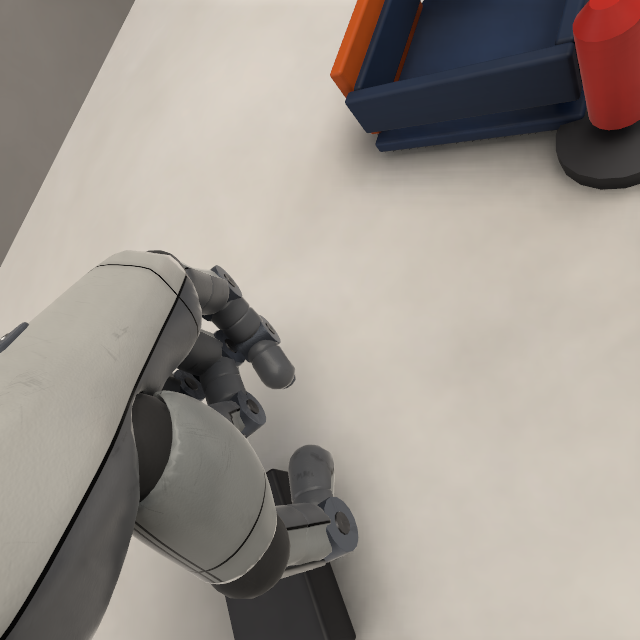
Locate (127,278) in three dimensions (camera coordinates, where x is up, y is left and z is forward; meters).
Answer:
(0.010, 0.046, 0.116)

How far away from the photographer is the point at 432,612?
18.6cm

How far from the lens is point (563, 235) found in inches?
8.35

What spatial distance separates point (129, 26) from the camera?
0.646m

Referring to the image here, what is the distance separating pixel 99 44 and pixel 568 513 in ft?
6.689

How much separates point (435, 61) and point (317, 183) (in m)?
0.098

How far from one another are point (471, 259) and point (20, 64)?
1.811 m

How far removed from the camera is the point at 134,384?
0.095 metres

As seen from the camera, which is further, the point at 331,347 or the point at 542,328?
the point at 331,347

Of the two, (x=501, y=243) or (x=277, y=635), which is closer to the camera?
(x=277, y=635)

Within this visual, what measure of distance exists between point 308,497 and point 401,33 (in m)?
0.260

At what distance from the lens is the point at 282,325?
28.6cm

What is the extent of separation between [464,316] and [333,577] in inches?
5.10

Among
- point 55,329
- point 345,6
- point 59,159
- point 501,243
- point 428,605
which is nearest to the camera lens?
point 55,329

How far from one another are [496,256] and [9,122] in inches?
69.44

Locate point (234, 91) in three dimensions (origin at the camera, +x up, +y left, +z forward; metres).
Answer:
(0.200, 0.075, 0.423)

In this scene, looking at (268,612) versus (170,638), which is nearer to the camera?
(268,612)

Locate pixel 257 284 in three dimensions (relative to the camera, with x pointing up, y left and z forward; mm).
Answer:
(23, 40, 312)

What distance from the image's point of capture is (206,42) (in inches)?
19.38

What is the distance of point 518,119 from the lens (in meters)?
0.233

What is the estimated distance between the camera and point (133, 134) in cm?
50.8

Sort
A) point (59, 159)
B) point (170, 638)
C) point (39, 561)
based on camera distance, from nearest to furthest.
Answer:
point (39, 561), point (170, 638), point (59, 159)

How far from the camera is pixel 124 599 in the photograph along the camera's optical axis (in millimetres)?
275
